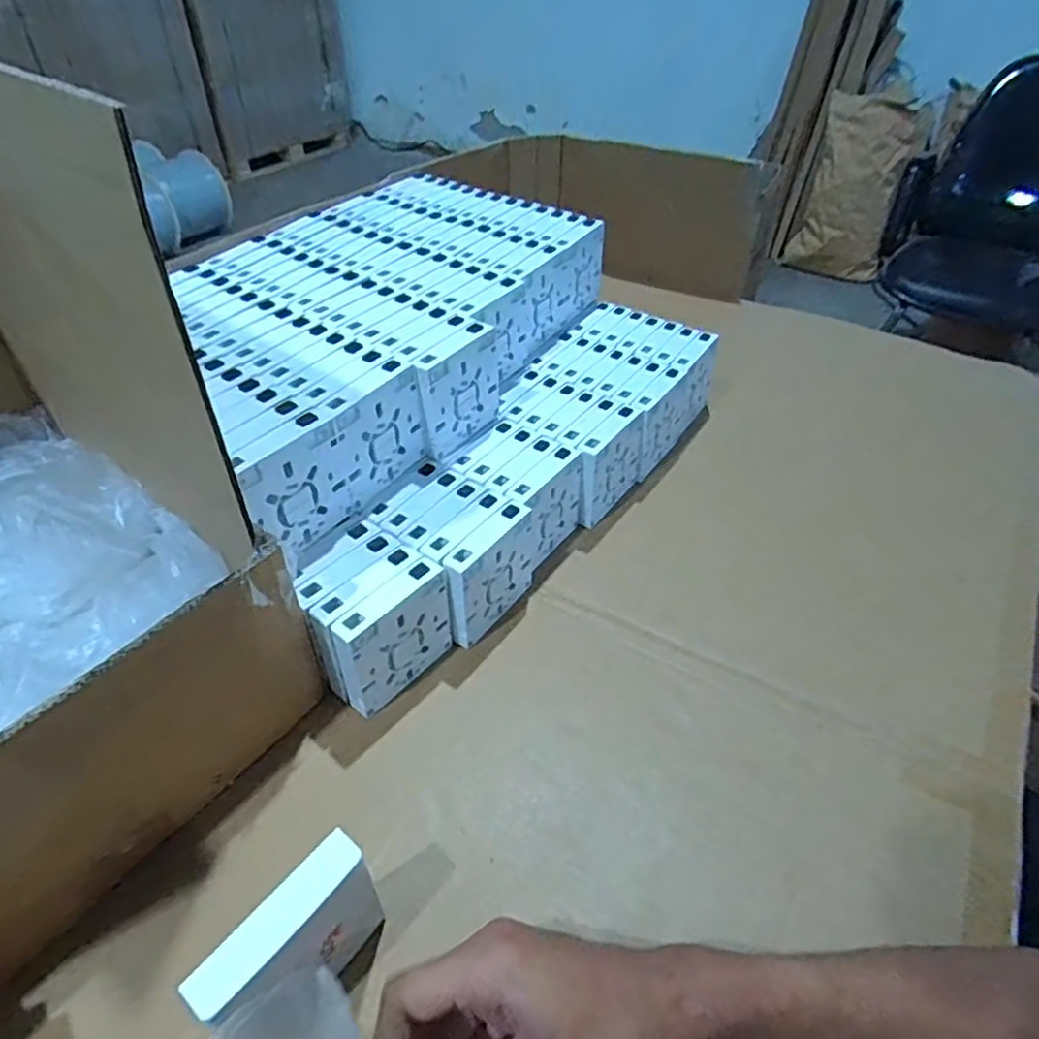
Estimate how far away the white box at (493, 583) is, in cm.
52.0
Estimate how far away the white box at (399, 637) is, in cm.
47.3
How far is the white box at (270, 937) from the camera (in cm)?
33.0
